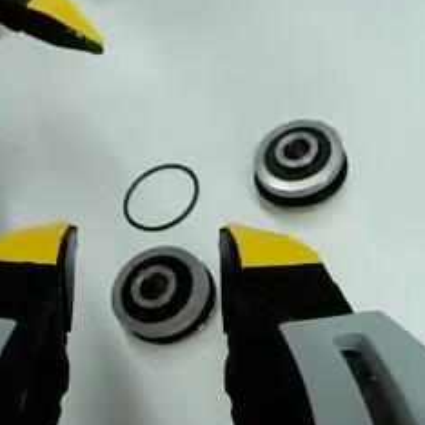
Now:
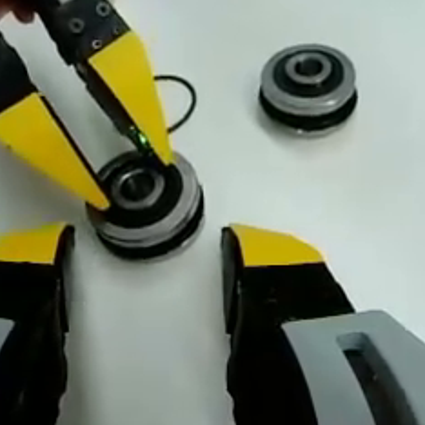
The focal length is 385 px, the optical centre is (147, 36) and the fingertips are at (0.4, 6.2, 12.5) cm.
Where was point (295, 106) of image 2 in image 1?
[288, 190]
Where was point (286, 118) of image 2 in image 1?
[281, 201]
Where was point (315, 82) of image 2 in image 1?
[304, 164]
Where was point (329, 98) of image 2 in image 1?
[321, 175]
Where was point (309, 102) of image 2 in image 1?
[302, 184]
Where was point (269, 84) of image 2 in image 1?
[262, 170]
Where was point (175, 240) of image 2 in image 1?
[191, 327]
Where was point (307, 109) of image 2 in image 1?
[301, 191]
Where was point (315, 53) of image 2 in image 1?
[301, 132]
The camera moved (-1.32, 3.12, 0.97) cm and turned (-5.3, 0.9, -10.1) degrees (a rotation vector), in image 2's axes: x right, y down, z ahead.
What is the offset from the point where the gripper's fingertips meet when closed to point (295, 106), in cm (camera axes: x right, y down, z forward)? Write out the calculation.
In image 1: (288, 190)
Lens distortion: too large to triangulate
Depth by eye ~ 14.1 cm
Right of the camera ~ 5.8 cm
Down from the camera ~ 2.7 cm
Offset = (right, down, depth) - fingertips = (5.8, 2.7, 14.1) - (0.4, 6.2, 12.5) = (5.4, -3.5, 1.6) cm
If I closed now, would that point be between the fingertips? no
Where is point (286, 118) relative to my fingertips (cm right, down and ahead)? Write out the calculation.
In image 1: (281, 201)
Lens distortion: too large to triangulate
Depth by eye ~ 14.6 cm
Right of the camera ~ 5.6 cm
Down from the camera ~ 3.3 cm
Offset = (right, down, depth) - fingertips = (5.6, 3.3, 14.6) - (0.4, 6.2, 12.5) = (5.2, -2.9, 2.1) cm
If I closed now, would that point be between the fingertips? no
